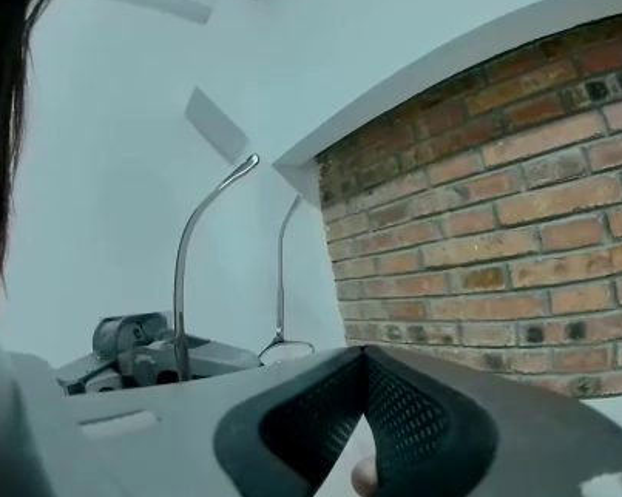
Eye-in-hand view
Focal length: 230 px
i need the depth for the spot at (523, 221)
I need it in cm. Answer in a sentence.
From the lens, the spot at (523, 221) is about 31.4cm away.

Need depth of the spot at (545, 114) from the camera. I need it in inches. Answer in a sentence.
From the viewpoint of this photo, the spot at (545, 114) is 10.1in away.

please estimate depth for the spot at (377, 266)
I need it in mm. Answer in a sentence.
The camera is separated from the spot at (377, 266) by 586mm.

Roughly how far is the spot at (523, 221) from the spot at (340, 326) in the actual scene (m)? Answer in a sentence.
As the crow flies, the spot at (523, 221) to the spot at (340, 326) is 0.579m.

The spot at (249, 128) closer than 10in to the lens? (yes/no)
no

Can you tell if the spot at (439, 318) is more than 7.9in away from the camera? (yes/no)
yes

